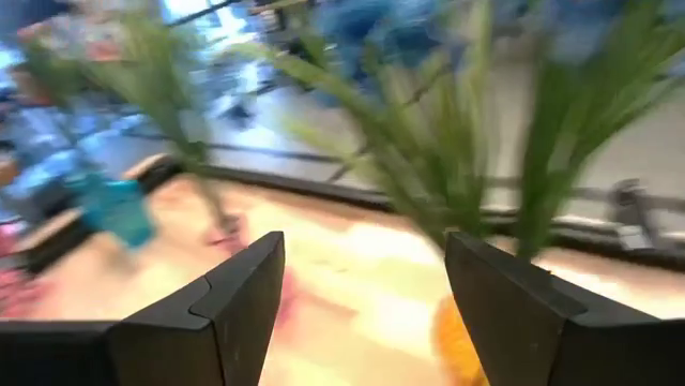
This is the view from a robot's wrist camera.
Of pixel x=391, y=280 and the yellow vase seen at x=455, y=335, the more distant from the viewpoint is pixel x=391, y=280.
Of pixel x=609, y=227 and pixel x=542, y=296, the camera is farther from pixel x=609, y=227.
Pixel x=432, y=281 lies at a distance from the yellow vase seen at x=455, y=335 of about thirteen centimetres.
Of pixel x=432, y=281 and pixel x=486, y=285, the camera is closer to pixel x=486, y=285.
From where the picture was taken, pixel x=45, y=238 is about sixty centimetres away.
Pixel x=545, y=316 appears at a camera distance of six centimetres.
